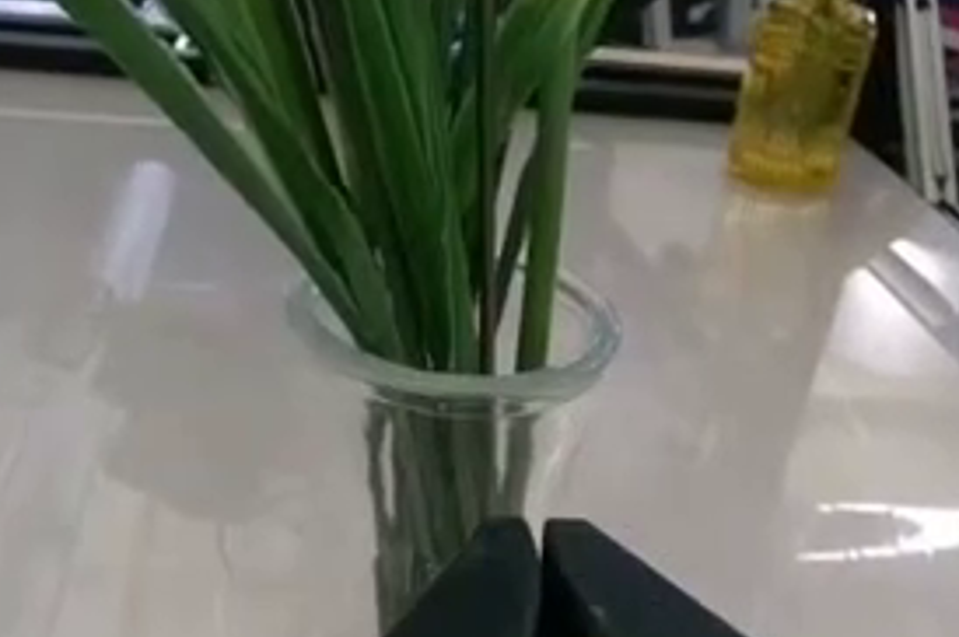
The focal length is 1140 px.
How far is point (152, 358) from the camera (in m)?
0.462
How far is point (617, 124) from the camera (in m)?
0.833
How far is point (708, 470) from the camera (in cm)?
43.4
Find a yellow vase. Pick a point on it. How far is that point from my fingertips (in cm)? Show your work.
Where the fingertips would meet: at (536, 576), depth ≈ 11.0 cm
Yellow vase: at (806, 64), depth ≈ 64.2 cm
Ahead = object depth - fingertip depth = 64.2 - 11.0 = 53.2 cm
Right of the fingertips ≈ 20.3 cm
Down from the fingertips ≈ -19.7 cm
Total distance = √(ahead² + right² + down²) = √(53.2² + 20.3² + (-19.7)²) = 60.3 cm
